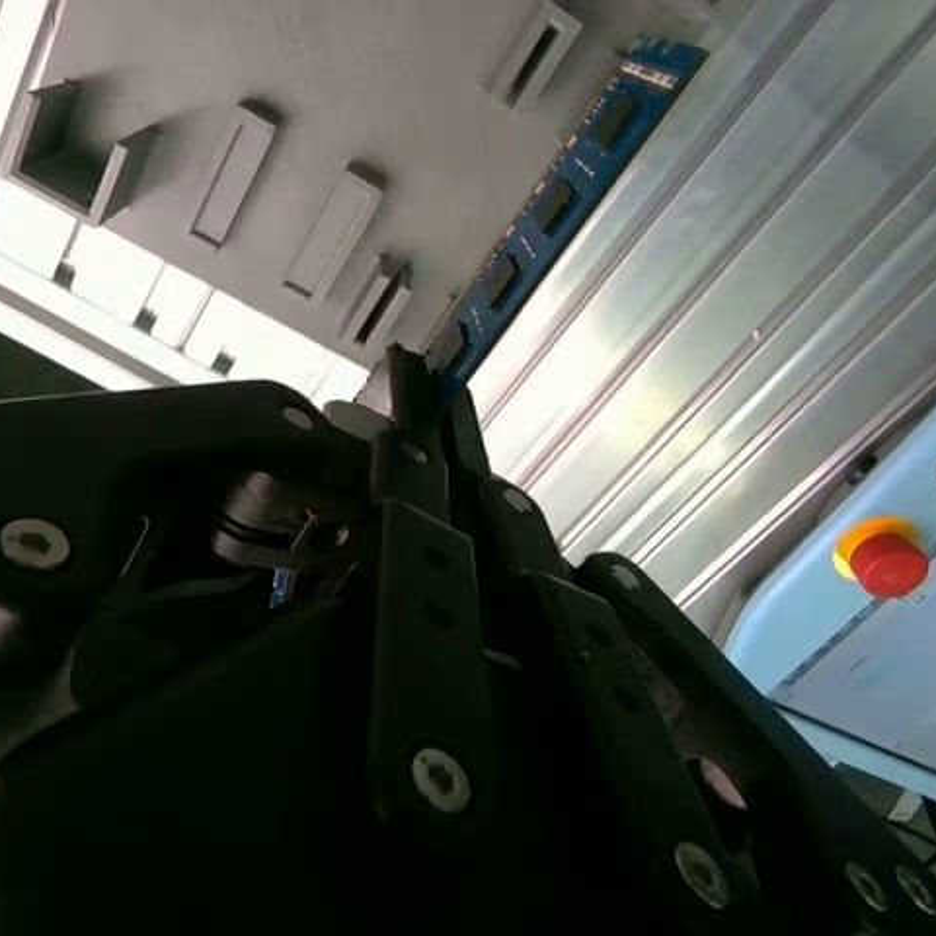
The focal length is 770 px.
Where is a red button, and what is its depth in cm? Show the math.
Pixel: (888, 564)
Endpoints: (865, 588), (911, 543)
Span in pixels = sqrt((911 - 865)**2 + (588 - 543)**2) = 64 px
Actual span ~ 2.8 cm
Depth = focal length * actual span / span in pixels = 770 * 2.8 / 64 = 33.7 cm
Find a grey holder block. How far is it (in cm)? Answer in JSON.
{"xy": [86, 184], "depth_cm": 29.7}
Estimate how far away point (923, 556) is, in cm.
34.0
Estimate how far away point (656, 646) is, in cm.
11.2
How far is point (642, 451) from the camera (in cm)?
37.7
